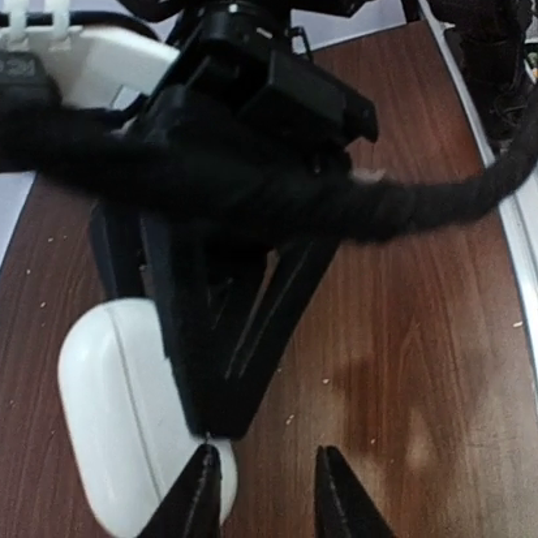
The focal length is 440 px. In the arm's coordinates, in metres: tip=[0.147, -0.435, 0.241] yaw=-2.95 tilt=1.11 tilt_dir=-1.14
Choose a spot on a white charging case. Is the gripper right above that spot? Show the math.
White charging case: pixel (134, 443)
Where the gripper would land: (409, 491)
Error right in the image ≈ -0.025 m
Error up in the image ≈ 0.003 m
Image right, in the arm's axes = (cos(yaw), sin(yaw)) = (cos(-2.95), sin(-2.95)) = (-0.982, -0.190)
Image up, in the arm's axes = (-sin(yaw), cos(yaw)) = (0.190, -0.982)
Move = error right × image right + error up × image up = -0.025 × (-0.982, -0.190) + 0.003 × (0.190, -0.982) = (0.025, 0.002) m
Target = tip + move = (0.147, -0.435) + (0.025, 0.002) = (0.172, -0.433) m
Length of the move = √(0.025² + 0.002²) = 0.025 m
Lined up (within 0.02 m)? 0.025 ≥ 0.02, so no
